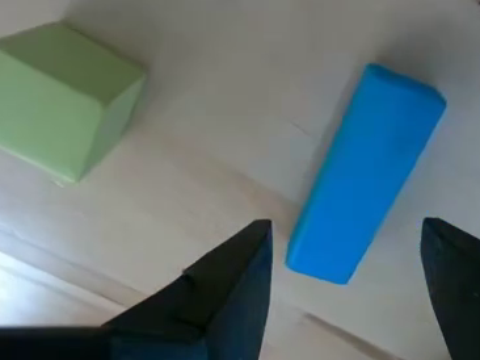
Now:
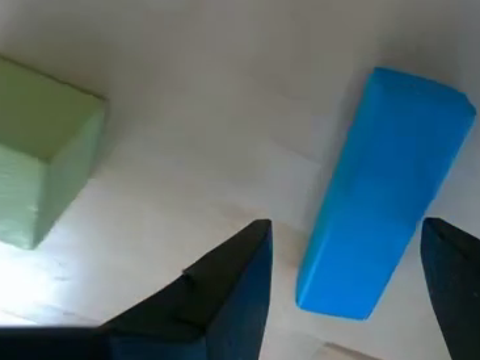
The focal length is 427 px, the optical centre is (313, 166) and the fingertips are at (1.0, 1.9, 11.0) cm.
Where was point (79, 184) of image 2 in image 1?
[115, 140]
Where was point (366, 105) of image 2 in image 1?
[360, 95]
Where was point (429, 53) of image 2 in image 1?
[413, 56]
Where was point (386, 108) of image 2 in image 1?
[377, 98]
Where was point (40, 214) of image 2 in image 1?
[90, 152]
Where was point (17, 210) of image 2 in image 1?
[73, 146]
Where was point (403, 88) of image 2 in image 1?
[391, 83]
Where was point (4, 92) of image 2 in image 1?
[73, 51]
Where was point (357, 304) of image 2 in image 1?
[338, 267]
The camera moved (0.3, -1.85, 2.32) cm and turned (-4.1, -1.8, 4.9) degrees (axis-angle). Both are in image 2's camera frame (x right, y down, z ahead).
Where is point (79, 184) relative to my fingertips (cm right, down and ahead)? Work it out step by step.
Same point in image 1: (115, 140)
Lens distortion: small
Corrected for the turn = (115, 140) rotated by (4.1, 1.8, -4.9) degrees = (127, 126)
Parallax in y = 126 - 184 = -58 px
Pixels from centre = 126 - 166 = -40 px
Depth = (focal length × move down - pixels from centre × move ahead) / parallax = (427 × (-1.85) - (-40) × 2.32) / (-58) = (-789.95 - (-92.8)) / (-58) = -697.15 / (-58) = 12.0 cm
Right of the camera = (x - centre x) × depth / focal length = (79 - 313) × 12.0 / 427 = -6.6 cm
Down from the camera = (y - centre y) × depth / focal length = (184 - 166) × 12.0 / 427 = 0.5 cm
From the fingertips = (right, down, depth) - fingertips = (-6.6, 0.5, 12.0) - (1.0, 1.9, 11.0) = (-7.6, -1.4, 1.0) cm
Between the fingers? no
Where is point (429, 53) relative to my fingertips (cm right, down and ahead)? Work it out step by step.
Same point in image 1: (413, 56)
Lens distortion: small
Corrected for the turn = (413, 56) rotated by (4.1, 1.8, -4.9) degrees = (418, 13)
Parallax in y = 13 - 53 = -40 px
Pixels from centre = 13 - 166 = -153 px
Depth = (focal length × move down - pixels from centre × move ahead) / parallax = (427 × (-1.85) - (-153) × 2.32) / (-40) = (-789.95 - (-354.96)) / (-40) = -434.99 / (-40) = 10.9 cm
Right of the camera = (x - centre x) × depth / focal length = (429 - 313) × 10.9 / 427 = 3.0 cm
Down from the camera = (y - centre y) × depth / focal length = (53 - 166) × 10.9 / 427 = -2.9 cm
From the fingertips = (right, down, depth) - fingertips = (3.0, -2.9, 10.9) - (1.0, 1.9, 11.0) = (2.0, -4.8, -0.1) cm
Between the fingers? no
